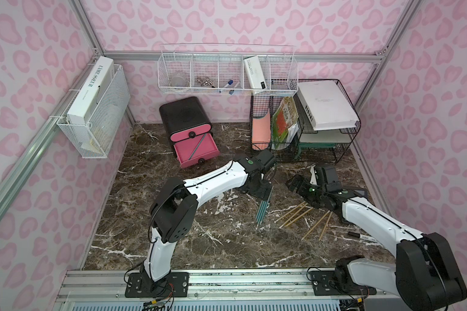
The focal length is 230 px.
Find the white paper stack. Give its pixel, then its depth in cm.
(328, 108), 93.7 cm
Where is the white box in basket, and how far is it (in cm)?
(256, 76), 93.5 cm
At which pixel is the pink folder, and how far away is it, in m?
(261, 127), 1.112 m
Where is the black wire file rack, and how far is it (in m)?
(277, 126), 1.110 m
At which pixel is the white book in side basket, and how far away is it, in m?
(87, 100), 0.694 m
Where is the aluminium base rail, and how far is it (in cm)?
(111, 286), 76.3 cm
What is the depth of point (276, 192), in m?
0.97
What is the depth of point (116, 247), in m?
0.83
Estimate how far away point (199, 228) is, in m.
0.87
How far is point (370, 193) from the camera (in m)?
0.98
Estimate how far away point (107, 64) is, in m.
0.78
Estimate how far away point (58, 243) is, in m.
0.75
